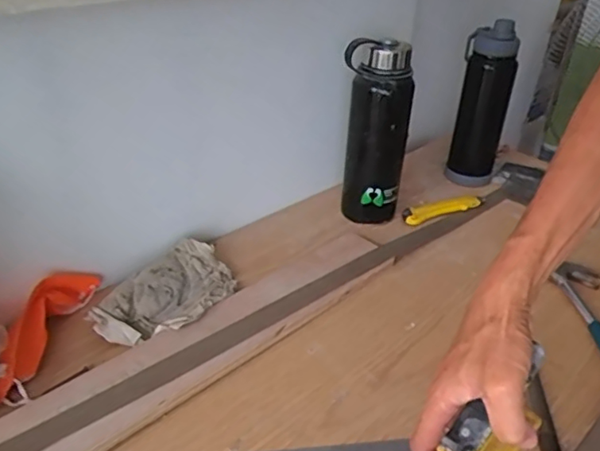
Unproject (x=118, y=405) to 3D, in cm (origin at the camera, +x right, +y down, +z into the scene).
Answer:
(-16.9, 16.7, 51.2)

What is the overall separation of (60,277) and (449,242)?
532mm

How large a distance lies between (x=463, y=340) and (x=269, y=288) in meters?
0.316

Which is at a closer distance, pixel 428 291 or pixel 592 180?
pixel 592 180

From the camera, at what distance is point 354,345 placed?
631 millimetres

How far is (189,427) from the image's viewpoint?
52.6 cm

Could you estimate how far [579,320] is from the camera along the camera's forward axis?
669 mm

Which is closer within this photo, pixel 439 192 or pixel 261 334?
pixel 261 334

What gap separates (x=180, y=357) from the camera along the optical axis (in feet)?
1.860

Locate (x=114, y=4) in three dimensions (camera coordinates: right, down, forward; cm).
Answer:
(-17.4, -20.7, 51.7)

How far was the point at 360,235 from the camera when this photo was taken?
2.690 ft

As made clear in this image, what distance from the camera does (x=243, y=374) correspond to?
0.587 metres

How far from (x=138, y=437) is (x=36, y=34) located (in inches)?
14.95

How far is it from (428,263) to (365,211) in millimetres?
130

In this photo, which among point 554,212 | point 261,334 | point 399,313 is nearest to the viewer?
point 554,212

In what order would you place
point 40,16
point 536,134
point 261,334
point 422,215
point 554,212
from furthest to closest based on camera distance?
point 536,134 → point 422,215 → point 261,334 → point 40,16 → point 554,212

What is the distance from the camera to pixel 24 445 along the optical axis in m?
0.471

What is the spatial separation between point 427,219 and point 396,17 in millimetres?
326

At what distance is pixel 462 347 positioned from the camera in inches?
15.49

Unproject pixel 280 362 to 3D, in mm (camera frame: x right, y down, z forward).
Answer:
(-21, 150, 606)

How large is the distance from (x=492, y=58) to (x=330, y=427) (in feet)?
2.087

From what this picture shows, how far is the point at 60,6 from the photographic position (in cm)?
48.0

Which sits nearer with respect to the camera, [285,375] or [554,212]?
[554,212]
